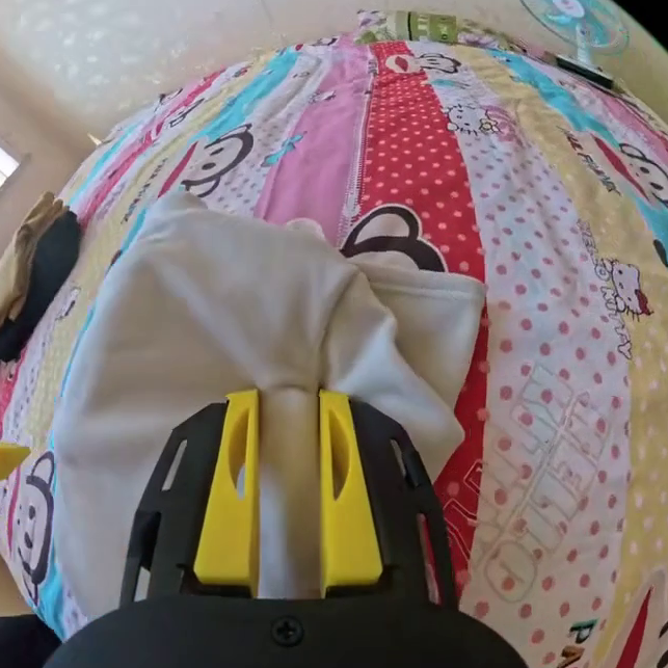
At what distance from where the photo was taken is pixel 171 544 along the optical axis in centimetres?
4.9

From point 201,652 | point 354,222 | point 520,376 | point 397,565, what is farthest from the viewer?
point 354,222

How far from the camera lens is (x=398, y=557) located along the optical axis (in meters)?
0.055

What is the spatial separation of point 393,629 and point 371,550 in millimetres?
22

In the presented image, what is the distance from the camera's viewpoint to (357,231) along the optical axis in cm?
26.8

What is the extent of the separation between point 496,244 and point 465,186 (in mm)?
82

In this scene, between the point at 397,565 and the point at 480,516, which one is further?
the point at 480,516

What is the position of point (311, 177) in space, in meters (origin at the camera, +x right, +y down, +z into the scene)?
(-0.021, -0.188, 0.330)

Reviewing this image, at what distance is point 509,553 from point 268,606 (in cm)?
15.9

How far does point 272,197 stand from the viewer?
12.98 inches

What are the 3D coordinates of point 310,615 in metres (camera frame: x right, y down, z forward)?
(-0.002, 0.050, 0.036)

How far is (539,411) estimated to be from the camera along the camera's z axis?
0.524 feet

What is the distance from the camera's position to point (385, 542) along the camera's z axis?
0.059 metres

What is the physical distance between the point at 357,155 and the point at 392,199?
104 mm

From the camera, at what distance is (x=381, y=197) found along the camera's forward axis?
28.2 centimetres

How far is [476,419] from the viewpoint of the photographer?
0.166 m

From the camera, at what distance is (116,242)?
386 millimetres

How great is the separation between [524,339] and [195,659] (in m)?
0.230

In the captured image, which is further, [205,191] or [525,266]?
[205,191]

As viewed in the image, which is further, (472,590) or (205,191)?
(205,191)

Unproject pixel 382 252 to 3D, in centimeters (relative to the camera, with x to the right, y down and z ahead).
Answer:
(4.1, -6.9, 24.6)

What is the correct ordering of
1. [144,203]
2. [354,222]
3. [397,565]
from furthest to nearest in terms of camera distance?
1. [144,203]
2. [354,222]
3. [397,565]

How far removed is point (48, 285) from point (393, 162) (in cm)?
60.1
